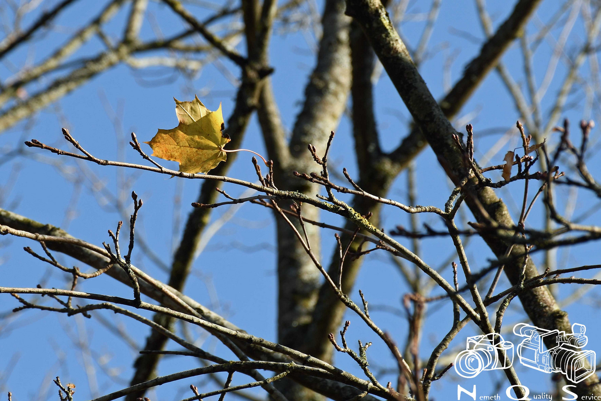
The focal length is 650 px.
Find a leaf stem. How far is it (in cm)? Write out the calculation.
Position in the image: (246, 150)
Edges: (221, 148), (268, 165)
Apparent size = √((268 - 221)² + (165 - 148)²) = 50 px
Physical size ≈ 6.0 cm
Distance = focal length × physical size / apparent size = 650 × 6.0 / 50 = 78.0 cm
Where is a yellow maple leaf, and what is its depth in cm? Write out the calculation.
Position in the image: (193, 138)
Edges: (160, 158), (223, 118)
Apparent size = √((223 - 160)² + (158 - 118)²) = 75 px
Physical size ≈ 9.2 cm
Distance = focal length × physical size / apparent size = 650 × 9.2 / 75 = 79.7 cm
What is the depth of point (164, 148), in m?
0.803
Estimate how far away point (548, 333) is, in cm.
95.0
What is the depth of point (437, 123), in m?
1.002
